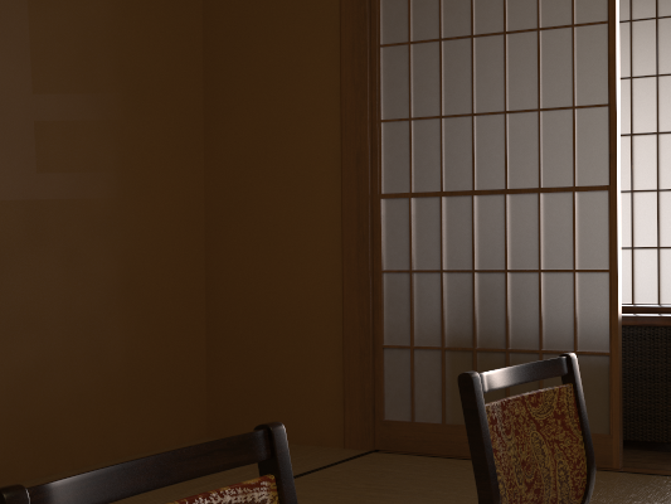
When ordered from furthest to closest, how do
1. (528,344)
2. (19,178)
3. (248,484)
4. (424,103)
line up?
1. (424,103)
2. (528,344)
3. (19,178)
4. (248,484)

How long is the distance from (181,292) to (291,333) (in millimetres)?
490

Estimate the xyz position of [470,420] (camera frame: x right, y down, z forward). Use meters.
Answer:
(0.25, 0.31, 2.06)

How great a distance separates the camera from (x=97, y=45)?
4268mm

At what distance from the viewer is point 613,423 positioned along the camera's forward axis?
3.89m

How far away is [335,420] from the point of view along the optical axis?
4.47 metres

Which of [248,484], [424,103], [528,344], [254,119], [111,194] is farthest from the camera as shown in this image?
[424,103]

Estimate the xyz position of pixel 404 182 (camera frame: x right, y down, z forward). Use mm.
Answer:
(515, -518, 8273)

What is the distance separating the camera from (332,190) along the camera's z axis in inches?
176

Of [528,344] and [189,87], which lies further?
[528,344]

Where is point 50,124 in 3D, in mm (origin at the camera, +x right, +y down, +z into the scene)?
(-1005, -453, 4064)

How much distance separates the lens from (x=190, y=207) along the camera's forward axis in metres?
4.73

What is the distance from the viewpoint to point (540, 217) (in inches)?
159

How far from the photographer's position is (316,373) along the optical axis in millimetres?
4516

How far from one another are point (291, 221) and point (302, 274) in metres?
0.22

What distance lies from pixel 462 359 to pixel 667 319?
3263 mm

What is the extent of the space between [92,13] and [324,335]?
1.51 meters

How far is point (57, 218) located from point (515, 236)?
167 inches

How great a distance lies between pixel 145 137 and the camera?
4.49m

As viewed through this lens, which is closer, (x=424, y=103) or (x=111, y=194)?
(x=111, y=194)

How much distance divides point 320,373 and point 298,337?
0.58 feet

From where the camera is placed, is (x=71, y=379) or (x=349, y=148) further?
(x=349, y=148)

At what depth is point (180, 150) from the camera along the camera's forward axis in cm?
468
